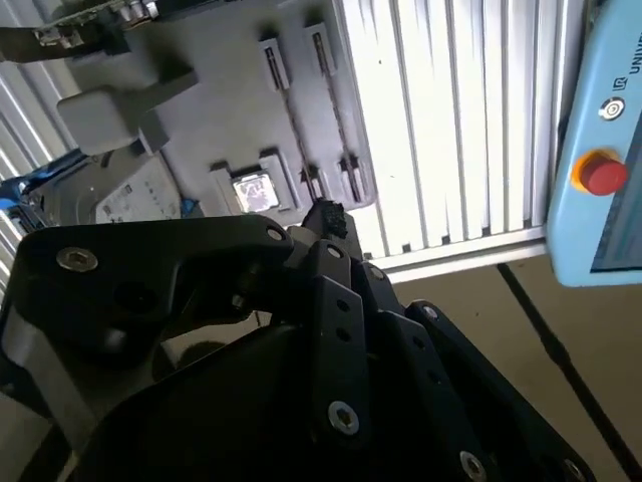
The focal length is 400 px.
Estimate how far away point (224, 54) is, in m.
0.304
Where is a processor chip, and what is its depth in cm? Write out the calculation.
Position in the image: (257, 196)
Edge pixels: (238, 199), (273, 187)
Size in the image = √((273 − 238)² + (199 − 187)²) = 37 px
Actual size ≈ 3.3 cm
Distance from the camera = focal length × actual size / size in the image = 400 × 3.3 / 37 = 35.7 cm
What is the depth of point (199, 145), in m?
0.342
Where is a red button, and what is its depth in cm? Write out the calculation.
Position in the image: (603, 176)
Edge pixels: (584, 165), (621, 186)
Size in the image = √((621 − 584)² + (186 − 165)²) = 43 px
Actual size ≈ 3.2 cm
Distance from the camera = focal length × actual size / size in the image = 400 × 3.2 / 43 = 29.8 cm
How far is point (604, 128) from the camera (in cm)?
30.5
